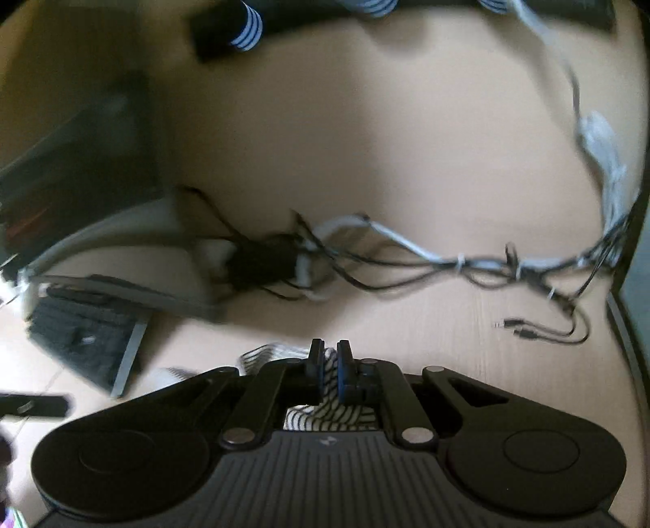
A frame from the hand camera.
In camera coordinates, pixel <79, 312> has a depth of three hundred thirty-nine millimetres.
Depth comparison of pixel <233, 106> and pixel <281, 219>: the farther is pixel <281, 219>.
Pixel <233, 106> lies at a distance from pixel <275, 284> of about two hundred thirty-eight millimetres.
The estimated distance from pixel <388, 328> to pixel <281, 219> is two hundred fifteen millimetres.
By my estimate, pixel <402, 304> is three hundred five millimetres from the camera.
The distance from pixel <402, 304> to pixel <79, 312> is four hundred fifty-four millimetres.
When pixel <388, 328> and pixel <275, 284> are compared by camera distance, the farther is pixel <275, 284>.
Pixel <195, 414> has a depth from the camera of sixty-three millimetres.
